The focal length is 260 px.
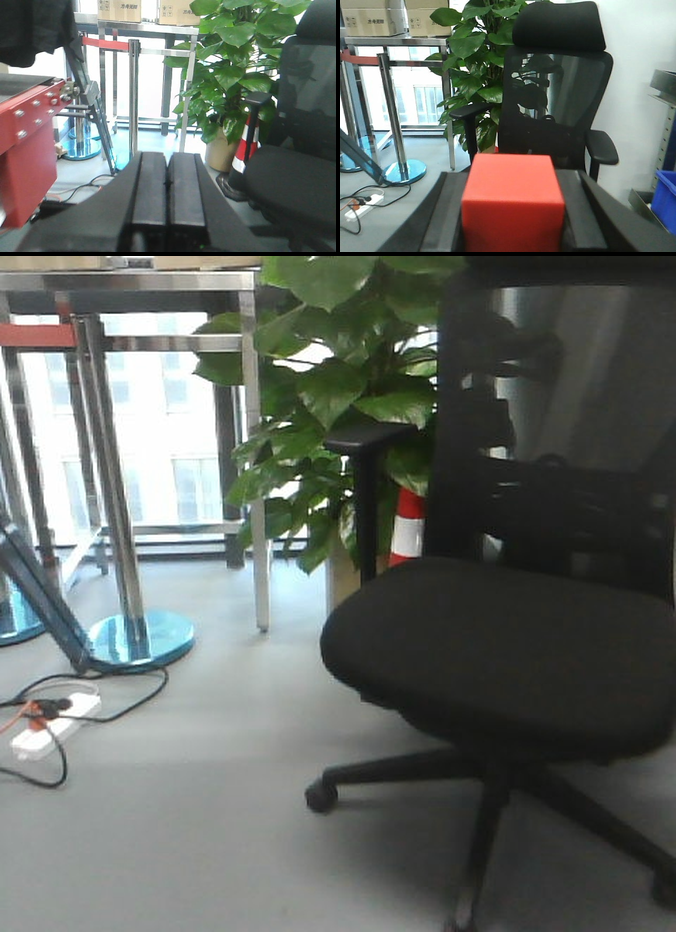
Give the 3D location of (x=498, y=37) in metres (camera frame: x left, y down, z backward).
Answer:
(0.050, -0.477, -1.387)

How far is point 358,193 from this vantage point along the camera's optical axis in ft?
5.57

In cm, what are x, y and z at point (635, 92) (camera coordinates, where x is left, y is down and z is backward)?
(-55.7, -14.8, -114.1)

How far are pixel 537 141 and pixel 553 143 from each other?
85 millimetres

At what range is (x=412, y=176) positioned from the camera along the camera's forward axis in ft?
5.95

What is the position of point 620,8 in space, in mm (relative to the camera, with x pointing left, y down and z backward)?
(-452, -475, -1036)

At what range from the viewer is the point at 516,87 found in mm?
1221

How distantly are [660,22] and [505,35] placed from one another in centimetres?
72.0

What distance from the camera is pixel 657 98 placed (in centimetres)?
99.6

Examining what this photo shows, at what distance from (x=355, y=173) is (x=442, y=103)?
0.91 metres

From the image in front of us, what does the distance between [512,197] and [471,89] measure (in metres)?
1.40

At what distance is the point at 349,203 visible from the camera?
1.54 m

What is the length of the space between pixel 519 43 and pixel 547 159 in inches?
45.56

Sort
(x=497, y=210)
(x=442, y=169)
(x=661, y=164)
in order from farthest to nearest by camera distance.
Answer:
1. (x=442, y=169)
2. (x=661, y=164)
3. (x=497, y=210)

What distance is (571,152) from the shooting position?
1.14 meters

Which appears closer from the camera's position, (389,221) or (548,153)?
(548,153)

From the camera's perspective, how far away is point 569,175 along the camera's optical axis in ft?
0.31

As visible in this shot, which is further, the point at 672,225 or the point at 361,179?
the point at 361,179

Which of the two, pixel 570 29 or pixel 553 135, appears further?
pixel 553 135

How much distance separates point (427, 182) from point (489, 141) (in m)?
0.58

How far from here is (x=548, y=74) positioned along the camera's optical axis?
1153 mm

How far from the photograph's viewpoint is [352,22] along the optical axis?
1541 millimetres

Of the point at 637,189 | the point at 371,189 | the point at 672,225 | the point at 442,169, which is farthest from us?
the point at 442,169
